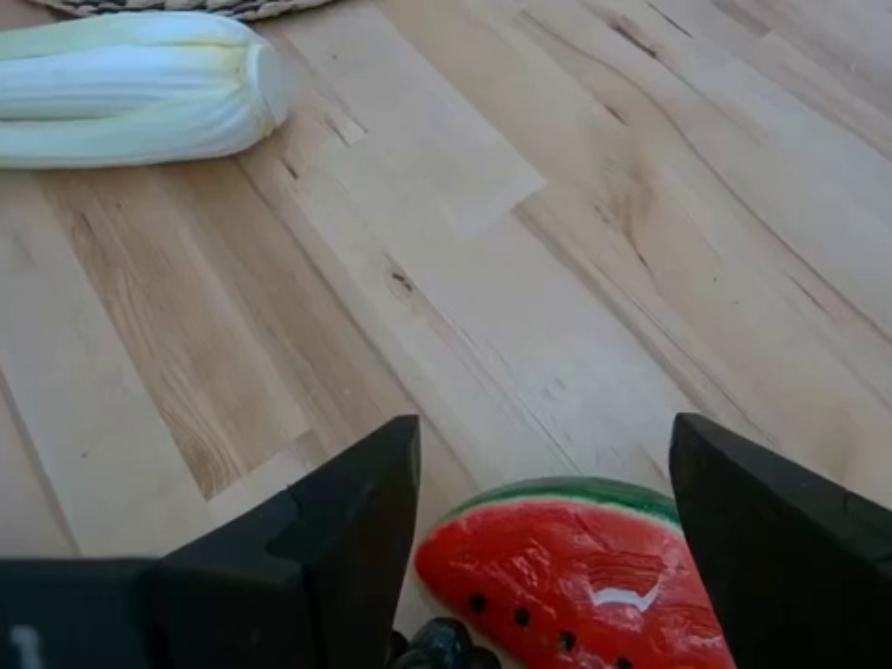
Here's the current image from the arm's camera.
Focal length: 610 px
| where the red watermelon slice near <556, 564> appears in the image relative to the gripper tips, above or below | below |
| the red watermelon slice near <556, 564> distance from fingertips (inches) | 2.9 |
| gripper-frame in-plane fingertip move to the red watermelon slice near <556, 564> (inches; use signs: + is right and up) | 0.3, -2.5 |
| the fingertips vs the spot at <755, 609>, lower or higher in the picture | higher |
